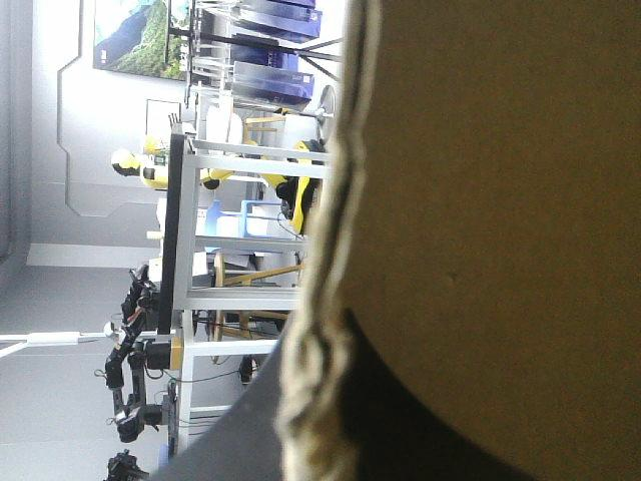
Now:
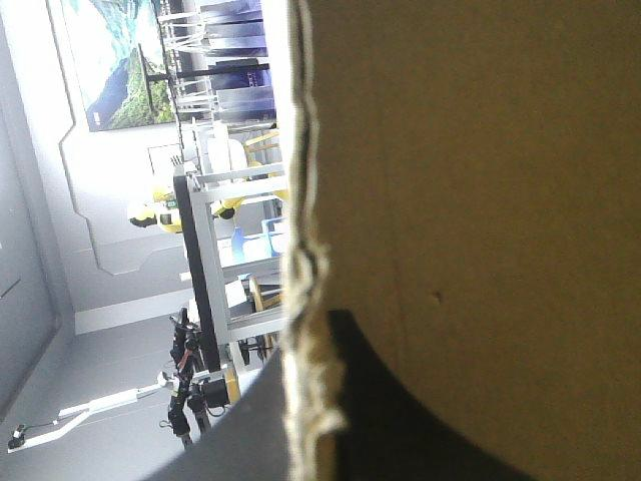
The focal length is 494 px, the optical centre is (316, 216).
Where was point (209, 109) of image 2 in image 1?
[221, 77]
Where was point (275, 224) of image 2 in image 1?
[254, 207]
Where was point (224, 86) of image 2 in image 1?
[242, 59]
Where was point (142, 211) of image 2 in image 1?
[127, 160]
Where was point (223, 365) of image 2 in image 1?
[173, 330]
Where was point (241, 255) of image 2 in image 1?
[213, 228]
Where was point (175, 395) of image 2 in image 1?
[118, 348]
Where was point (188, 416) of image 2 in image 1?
[125, 371]
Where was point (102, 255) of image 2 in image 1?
[74, 193]
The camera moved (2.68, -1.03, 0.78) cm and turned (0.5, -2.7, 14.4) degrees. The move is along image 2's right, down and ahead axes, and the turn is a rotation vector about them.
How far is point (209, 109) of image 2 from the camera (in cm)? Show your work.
Same point in image 1: (221, 77)
Lens distortion: small
With the camera's turn undone = (221, 77) rotated by (-0.5, 2.7, -14.4) degrees = (214, 108)
Shift in x = 214 - 209 = 5 px, too small to triangulate
Estimated depth ≈ 250.0 cm
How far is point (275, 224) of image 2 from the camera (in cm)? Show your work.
Same point in image 1: (254, 207)
Lens distortion: small
With the camera's turn undone = (254, 207) rotated by (-0.5, 2.7, -14.4) degrees = (278, 224)
Shift in x = 278 - 275 = 3 px, too small to triangulate
Estimated depth ≈ 520.6 cm
